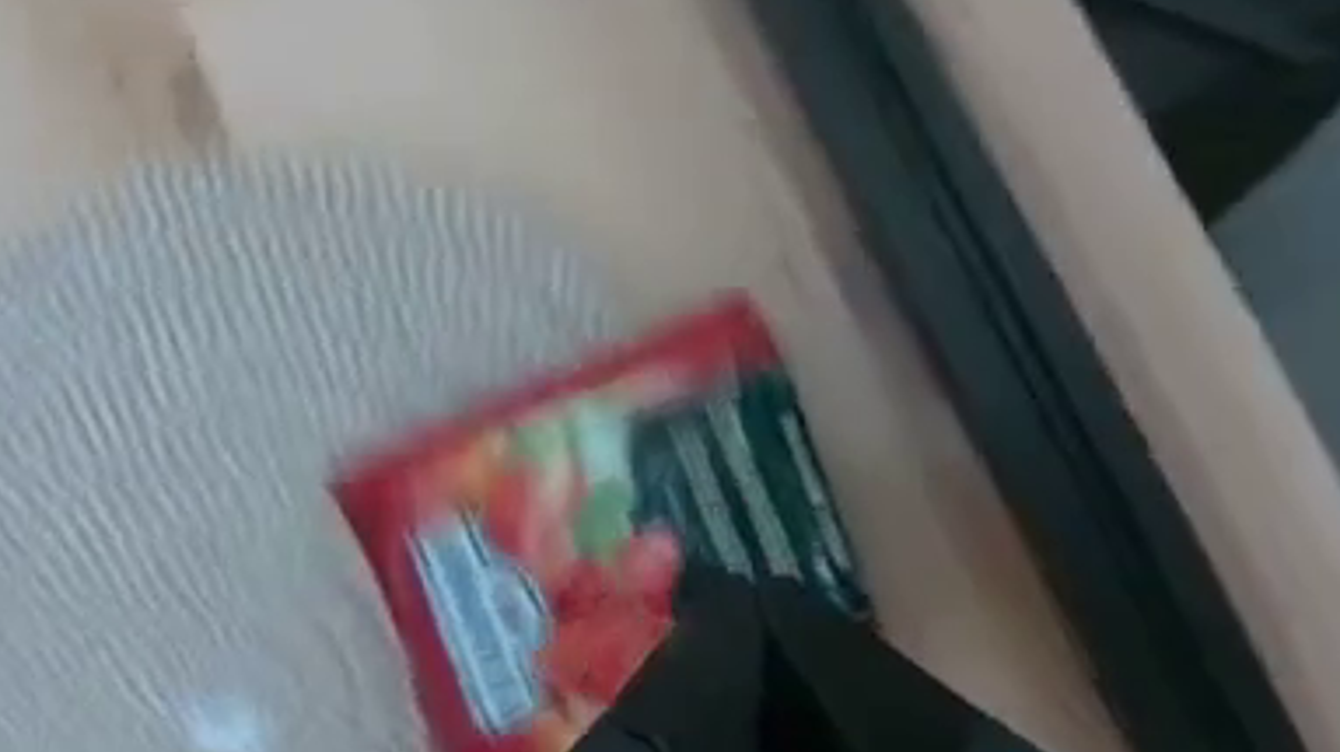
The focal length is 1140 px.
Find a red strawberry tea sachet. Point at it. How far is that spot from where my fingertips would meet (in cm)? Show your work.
Where the fingertips would meet: at (759, 614), depth ≈ 10.9 cm
Red strawberry tea sachet: at (540, 512), depth ≈ 17.7 cm
Ahead = object depth - fingertip depth = 17.7 - 10.9 = 6.8 cm
Right of the fingertips ≈ -2.7 cm
Down from the fingertips ≈ -0.4 cm
Total distance = √(ahead² + right² + down²) = √(6.8² + (-2.7)² + (-0.4)²) = 7.3 cm
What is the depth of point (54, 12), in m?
0.220
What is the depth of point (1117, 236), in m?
0.164
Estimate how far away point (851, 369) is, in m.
0.182
